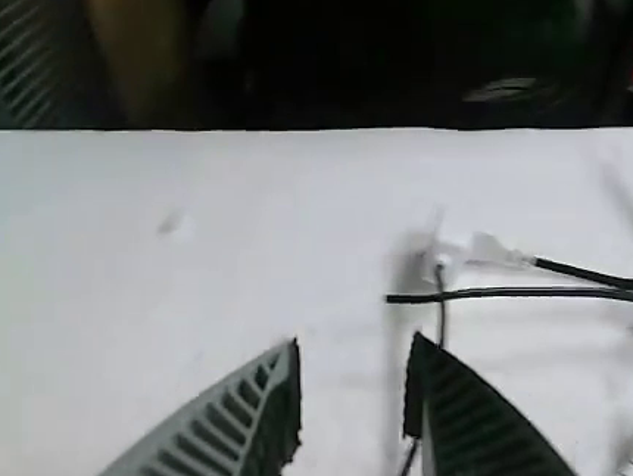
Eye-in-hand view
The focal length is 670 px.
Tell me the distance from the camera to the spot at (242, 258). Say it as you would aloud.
Thirty-three centimetres

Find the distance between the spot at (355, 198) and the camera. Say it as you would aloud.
Thirty-six centimetres

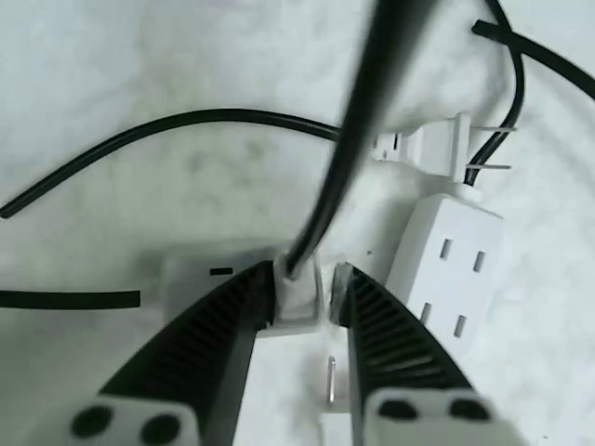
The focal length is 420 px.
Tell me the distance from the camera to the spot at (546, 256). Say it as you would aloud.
Sixteen centimetres

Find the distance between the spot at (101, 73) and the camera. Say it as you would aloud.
Fifteen centimetres

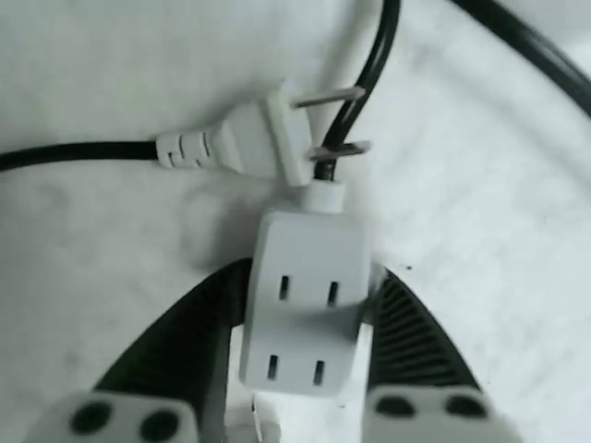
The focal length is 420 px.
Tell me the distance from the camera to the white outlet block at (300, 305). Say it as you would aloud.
Eleven centimetres

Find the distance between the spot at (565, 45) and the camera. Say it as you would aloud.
Eleven centimetres

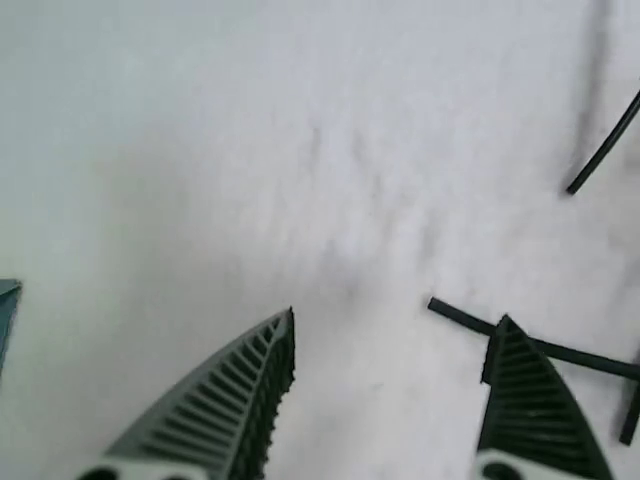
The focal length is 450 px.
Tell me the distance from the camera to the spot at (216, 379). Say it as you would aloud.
Ten centimetres

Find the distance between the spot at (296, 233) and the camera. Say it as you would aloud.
Eighteen centimetres

